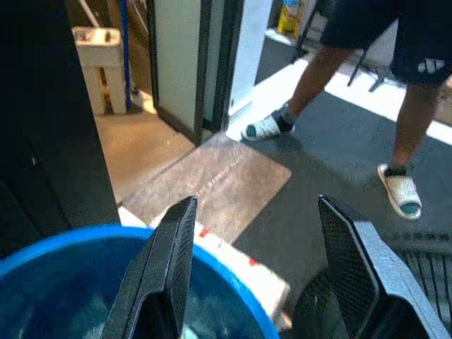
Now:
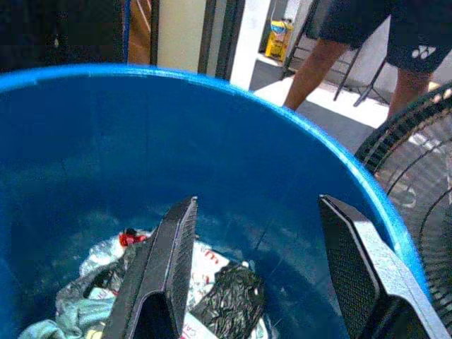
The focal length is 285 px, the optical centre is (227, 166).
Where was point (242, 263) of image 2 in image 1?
out of view
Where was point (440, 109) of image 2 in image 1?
hidden
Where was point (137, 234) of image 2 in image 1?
hidden
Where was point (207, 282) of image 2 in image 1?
out of view
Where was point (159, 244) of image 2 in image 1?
on the gripper
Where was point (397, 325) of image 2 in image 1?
on the gripper
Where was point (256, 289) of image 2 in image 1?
out of view
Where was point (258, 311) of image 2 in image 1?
out of view
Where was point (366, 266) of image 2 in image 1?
on the gripper
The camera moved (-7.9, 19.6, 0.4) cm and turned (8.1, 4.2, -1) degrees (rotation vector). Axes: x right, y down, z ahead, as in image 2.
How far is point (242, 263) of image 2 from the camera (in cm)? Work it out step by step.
Same point in image 1: out of view, so can't triangulate
Depth by eye ≈ 34.8 cm
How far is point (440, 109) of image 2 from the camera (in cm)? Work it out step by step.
Same point in image 1: hidden, so can't triangulate
Depth by eye ≈ 27.3 cm
